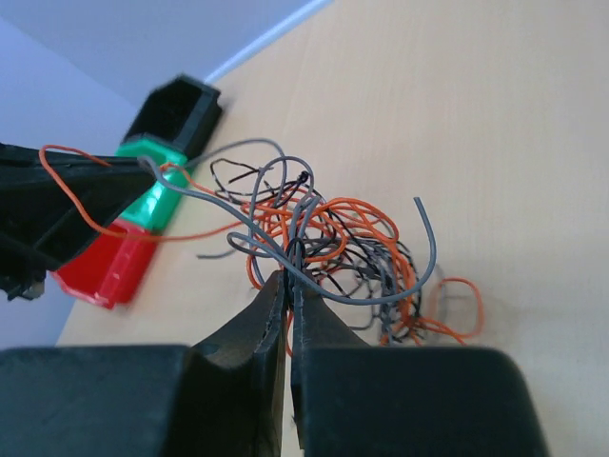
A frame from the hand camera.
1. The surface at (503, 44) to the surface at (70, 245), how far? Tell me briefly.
Taking depth into account, the surface at (503, 44) and the surface at (70, 245) are 13.4 in apart.
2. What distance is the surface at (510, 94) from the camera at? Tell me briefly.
The z-distance from the camera to the surface at (510, 94) is 10.3 in.
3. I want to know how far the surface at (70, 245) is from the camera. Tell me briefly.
The camera sees the surface at (70, 245) at a depth of 9.2 in.
